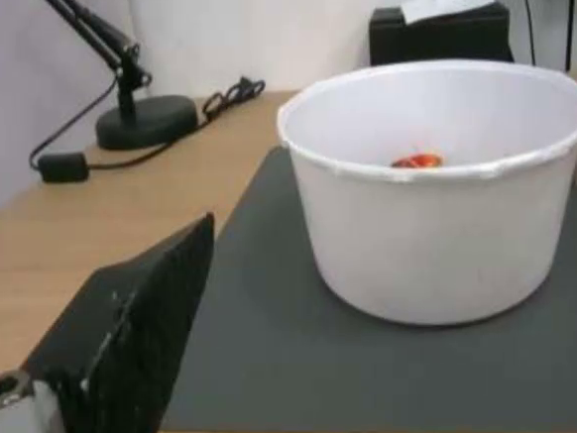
> What's the distance to the point at 17,229 from the camera position?
1) 95.4 cm
2) 54.9 cm
3) 31.6 cm
2
> Please tell me the depth of the point at 209,173 as seen from the camera.
1) 92.9 cm
2) 59.2 cm
2
> Need to know if the point at 84,228 is further from the camera than the point at 18,317.
1) No
2) Yes
2
> How far away does the point at 40,216 sit from the point where this was shot?
1) 56.9 cm
2) 36.3 cm
1
> Estimate how far from the lens the point at 127,154 is.
1) 70.1 cm
2) 135.7 cm
1
> The point at 491,191 is how far from the camera?
1) 49.5 cm
2) 12.7 cm
3) 25.0 cm
3
> Please give distance of the point at 18,317 from the point at 40,216.
1) 17.9 cm
2) 5.8 cm
3) 10.2 cm
1
